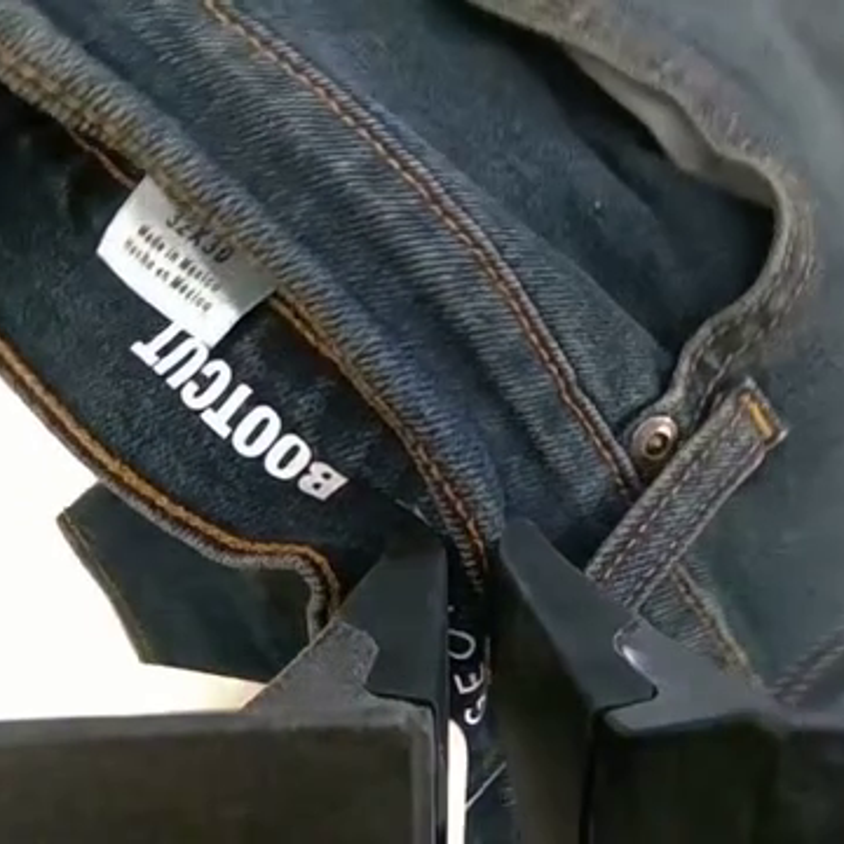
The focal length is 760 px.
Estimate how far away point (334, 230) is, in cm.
9.8
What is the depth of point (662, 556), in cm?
11.6
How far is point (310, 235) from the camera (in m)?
0.098
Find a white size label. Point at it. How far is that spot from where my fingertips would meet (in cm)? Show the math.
Where the fingertips would meet: pixel (466, 562), depth ≈ 11.0 cm
White size label: pixel (167, 254), depth ≈ 10.2 cm
Ahead = object depth - fingertip depth = 10.2 - 11.0 = -0.8 cm
Right of the fingertips ≈ -4.1 cm
Down from the fingertips ≈ -4.3 cm
Straight-line distance = √(ahead² + right² + down²) = √((-0.8)² + (-4.1)² + (-4.3)²) = 6.0 cm
